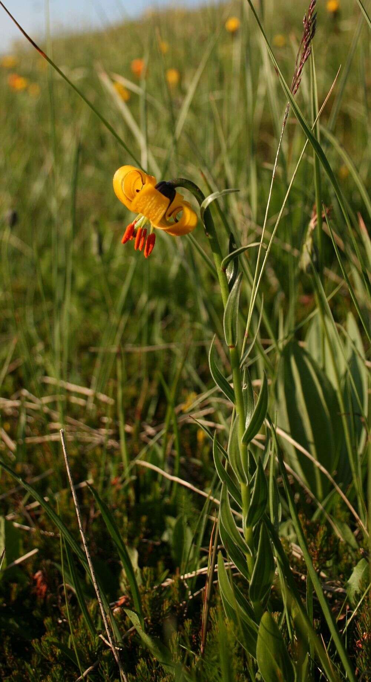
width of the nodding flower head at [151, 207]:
2.3 inches
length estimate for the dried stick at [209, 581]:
3.9 inches
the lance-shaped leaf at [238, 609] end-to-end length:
2.9 inches
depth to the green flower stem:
18.8 inches
